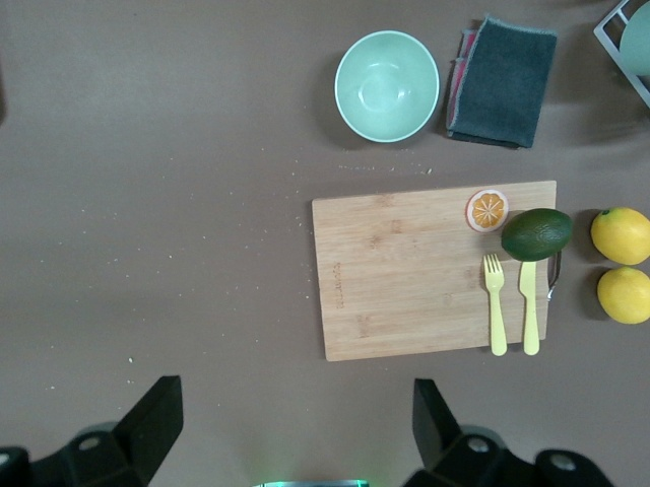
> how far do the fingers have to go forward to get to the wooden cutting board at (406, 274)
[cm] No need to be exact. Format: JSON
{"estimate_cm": 38}
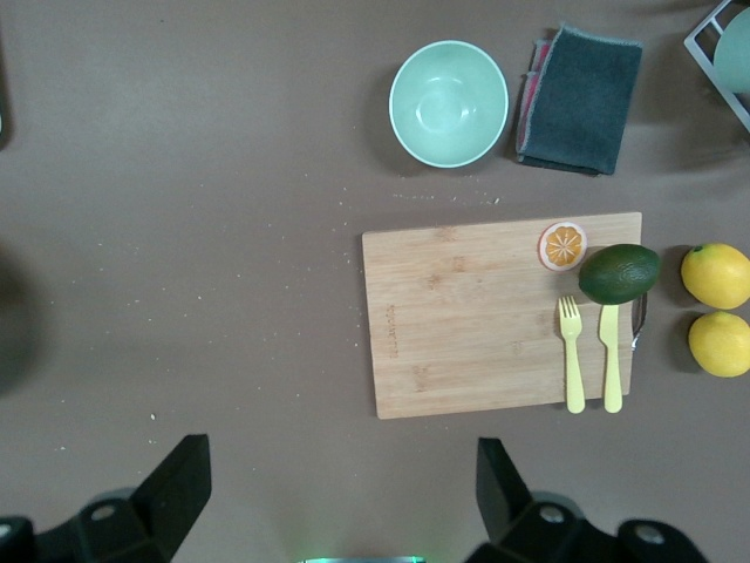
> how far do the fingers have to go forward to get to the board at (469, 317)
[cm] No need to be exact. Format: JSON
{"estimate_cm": 38}
